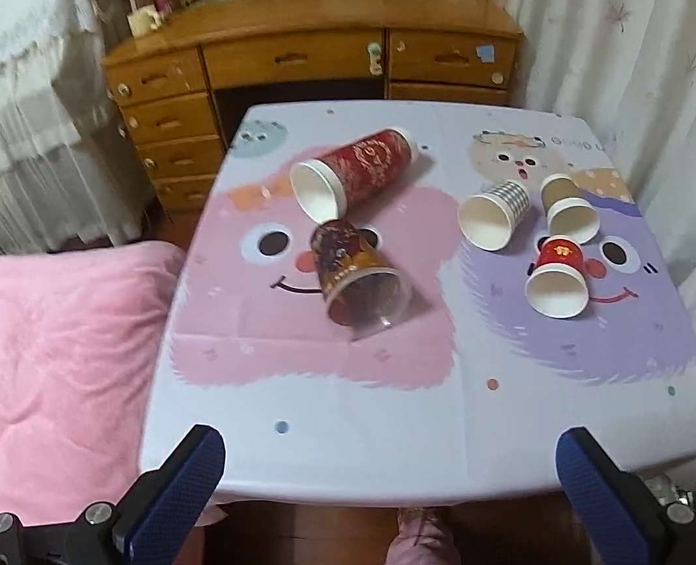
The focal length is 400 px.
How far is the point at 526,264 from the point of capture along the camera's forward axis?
1.634ft

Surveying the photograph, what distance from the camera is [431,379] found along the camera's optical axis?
41.4cm

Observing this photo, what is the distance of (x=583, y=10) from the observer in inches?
23.28

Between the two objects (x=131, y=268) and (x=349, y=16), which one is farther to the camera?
(x=349, y=16)

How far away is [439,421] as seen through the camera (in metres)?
0.386

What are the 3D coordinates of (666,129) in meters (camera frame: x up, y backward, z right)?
(0.275, -0.489, 0.529)

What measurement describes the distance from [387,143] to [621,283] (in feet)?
1.279

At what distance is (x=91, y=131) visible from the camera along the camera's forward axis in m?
1.155

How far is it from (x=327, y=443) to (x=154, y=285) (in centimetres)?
48.2

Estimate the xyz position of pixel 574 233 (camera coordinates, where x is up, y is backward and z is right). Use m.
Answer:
(0.075, -0.508, 0.321)

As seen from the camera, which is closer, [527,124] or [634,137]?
[634,137]

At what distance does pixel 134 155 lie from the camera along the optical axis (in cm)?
143.3

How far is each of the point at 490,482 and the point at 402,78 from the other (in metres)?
1.065

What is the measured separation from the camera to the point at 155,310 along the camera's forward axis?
0.670m

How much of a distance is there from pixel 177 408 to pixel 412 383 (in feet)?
0.864

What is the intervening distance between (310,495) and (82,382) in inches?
18.87

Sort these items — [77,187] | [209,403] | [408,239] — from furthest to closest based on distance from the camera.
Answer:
[77,187]
[408,239]
[209,403]

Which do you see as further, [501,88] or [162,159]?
[162,159]

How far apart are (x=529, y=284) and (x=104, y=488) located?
0.672 metres

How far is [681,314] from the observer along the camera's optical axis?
1.414ft

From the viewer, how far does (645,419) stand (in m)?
0.356

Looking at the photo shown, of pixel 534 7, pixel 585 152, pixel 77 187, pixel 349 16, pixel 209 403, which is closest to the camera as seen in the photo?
pixel 209 403

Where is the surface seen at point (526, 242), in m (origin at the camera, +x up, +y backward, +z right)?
(0.058, -0.519, 0.246)
